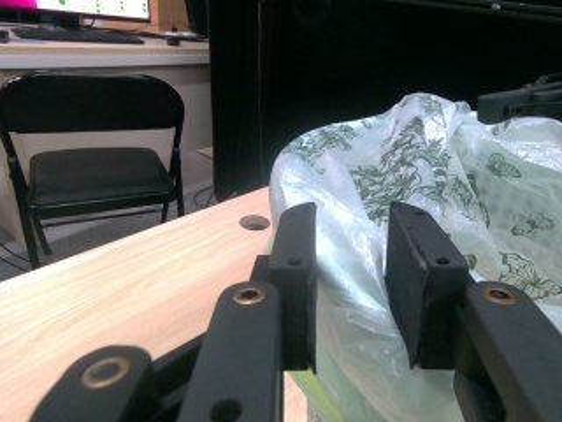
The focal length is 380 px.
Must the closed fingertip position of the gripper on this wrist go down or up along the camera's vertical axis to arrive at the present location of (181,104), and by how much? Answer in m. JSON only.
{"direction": "up", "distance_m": 0.311}

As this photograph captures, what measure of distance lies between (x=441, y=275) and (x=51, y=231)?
189.7 cm

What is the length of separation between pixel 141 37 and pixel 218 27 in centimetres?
53.0

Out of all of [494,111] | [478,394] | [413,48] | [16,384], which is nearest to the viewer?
[478,394]

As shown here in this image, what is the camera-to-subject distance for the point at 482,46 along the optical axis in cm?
114.6

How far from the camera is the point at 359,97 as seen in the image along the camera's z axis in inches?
59.53

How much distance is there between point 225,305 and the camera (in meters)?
0.07

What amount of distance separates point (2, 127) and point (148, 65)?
78.5cm

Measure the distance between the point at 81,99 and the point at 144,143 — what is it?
76.1 cm

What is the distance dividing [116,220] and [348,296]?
6.145ft

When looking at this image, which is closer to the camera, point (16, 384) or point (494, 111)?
point (494, 111)

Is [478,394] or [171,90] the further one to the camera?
[171,90]

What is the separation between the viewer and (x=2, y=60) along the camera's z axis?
1.26 m

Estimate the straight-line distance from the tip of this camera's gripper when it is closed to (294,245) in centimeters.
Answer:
3.1

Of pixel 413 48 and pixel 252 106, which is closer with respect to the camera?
pixel 413 48

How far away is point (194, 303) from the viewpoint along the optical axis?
45.8 cm

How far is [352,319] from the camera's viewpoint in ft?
0.32

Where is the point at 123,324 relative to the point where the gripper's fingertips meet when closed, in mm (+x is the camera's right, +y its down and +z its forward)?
(-187, 113, 311)

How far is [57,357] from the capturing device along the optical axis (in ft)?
1.25

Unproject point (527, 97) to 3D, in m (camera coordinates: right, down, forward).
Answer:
(0.194, -0.089, 0.281)

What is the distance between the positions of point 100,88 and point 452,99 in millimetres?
1072

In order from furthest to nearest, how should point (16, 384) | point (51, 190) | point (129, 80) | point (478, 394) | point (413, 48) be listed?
1. point (413, 48)
2. point (51, 190)
3. point (129, 80)
4. point (16, 384)
5. point (478, 394)

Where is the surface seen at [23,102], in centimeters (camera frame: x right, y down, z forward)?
(-60.6, -25.6, 95.9)

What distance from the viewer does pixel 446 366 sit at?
0.262 ft

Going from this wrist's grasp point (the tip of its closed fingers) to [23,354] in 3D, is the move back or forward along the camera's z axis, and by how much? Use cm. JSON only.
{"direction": "forward", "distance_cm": 27.0}

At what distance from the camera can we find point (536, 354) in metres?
0.05

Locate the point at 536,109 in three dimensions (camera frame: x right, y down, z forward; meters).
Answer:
(0.196, -0.078, 0.274)
